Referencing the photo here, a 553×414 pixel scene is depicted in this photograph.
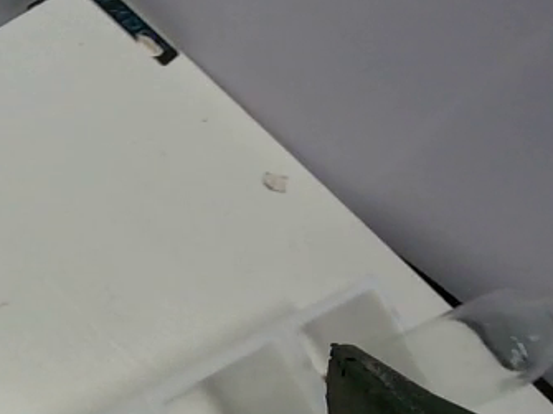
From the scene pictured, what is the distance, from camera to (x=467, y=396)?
399 millimetres

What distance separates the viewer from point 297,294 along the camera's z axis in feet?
1.89

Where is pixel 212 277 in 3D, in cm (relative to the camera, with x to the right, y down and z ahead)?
(-5.2, 5.8, 52.5)

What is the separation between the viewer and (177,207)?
21.46 inches

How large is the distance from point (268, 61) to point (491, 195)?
25.0 centimetres

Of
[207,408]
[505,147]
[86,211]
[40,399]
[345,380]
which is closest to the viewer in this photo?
[345,380]

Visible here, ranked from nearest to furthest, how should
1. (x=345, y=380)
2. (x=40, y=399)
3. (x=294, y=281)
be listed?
(x=345, y=380) → (x=40, y=399) → (x=294, y=281)

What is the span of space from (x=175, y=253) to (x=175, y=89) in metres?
0.18

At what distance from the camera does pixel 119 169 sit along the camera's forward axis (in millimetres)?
528

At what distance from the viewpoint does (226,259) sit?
54.7cm

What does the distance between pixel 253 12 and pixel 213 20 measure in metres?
0.04

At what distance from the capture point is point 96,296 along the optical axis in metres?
0.45

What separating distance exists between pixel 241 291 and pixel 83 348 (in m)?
0.16

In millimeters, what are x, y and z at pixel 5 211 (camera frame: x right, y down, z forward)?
(-192, 2, 441)

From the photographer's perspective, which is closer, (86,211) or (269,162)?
(86,211)

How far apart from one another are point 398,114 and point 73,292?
359 mm

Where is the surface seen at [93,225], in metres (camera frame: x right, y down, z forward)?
(-0.139, 0.013, 0.482)

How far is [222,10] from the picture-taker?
63.5 cm

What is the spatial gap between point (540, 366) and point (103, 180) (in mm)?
332

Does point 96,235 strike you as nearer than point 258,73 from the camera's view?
Yes

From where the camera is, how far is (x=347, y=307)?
50.2cm

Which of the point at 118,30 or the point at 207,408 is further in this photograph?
the point at 118,30

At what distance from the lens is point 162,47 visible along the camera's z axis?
646 millimetres
